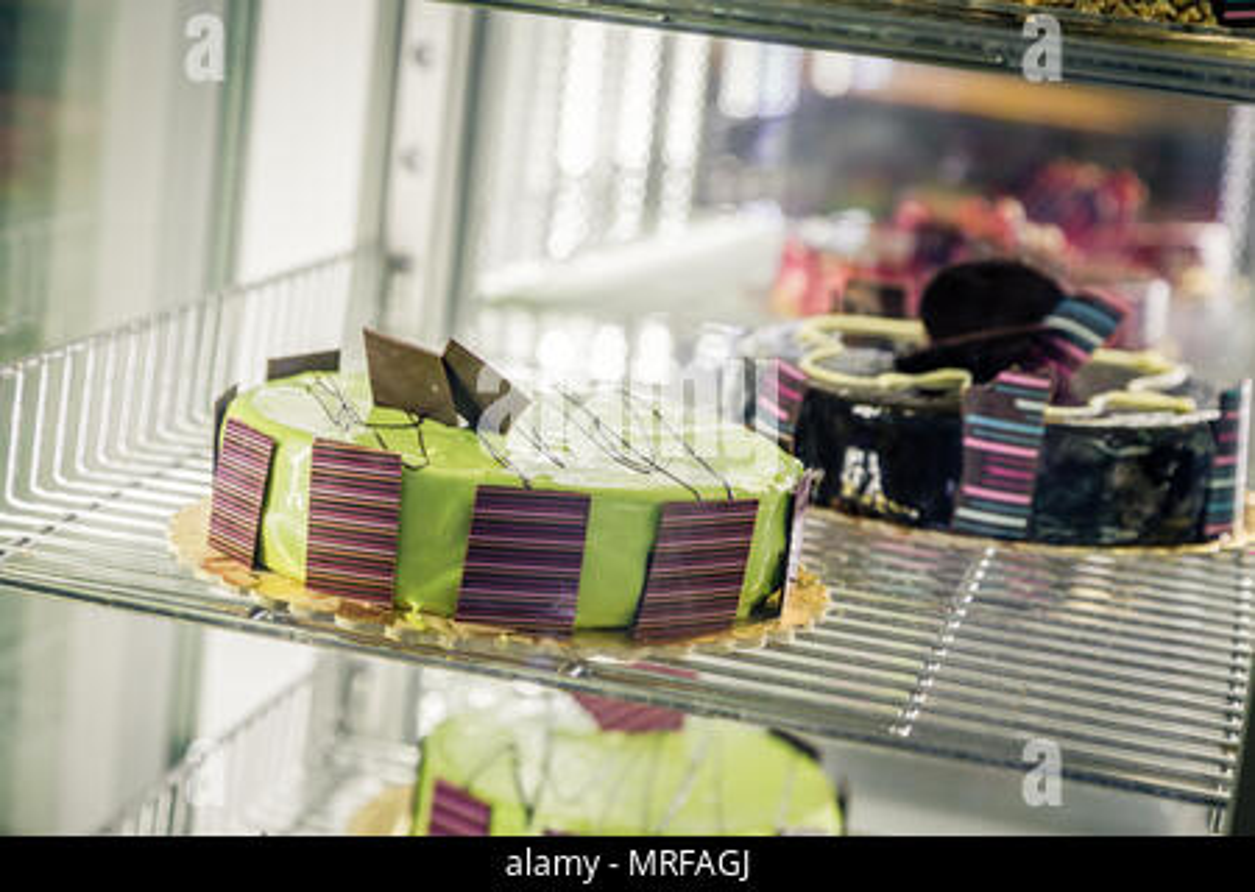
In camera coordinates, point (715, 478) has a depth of 112.9 cm.
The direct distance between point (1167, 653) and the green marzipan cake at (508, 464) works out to 30.0 cm.
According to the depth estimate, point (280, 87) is 159.6 cm from the camera.
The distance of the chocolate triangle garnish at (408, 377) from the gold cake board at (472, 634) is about 12.5 cm.
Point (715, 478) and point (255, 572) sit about 19.3 cm from each other.
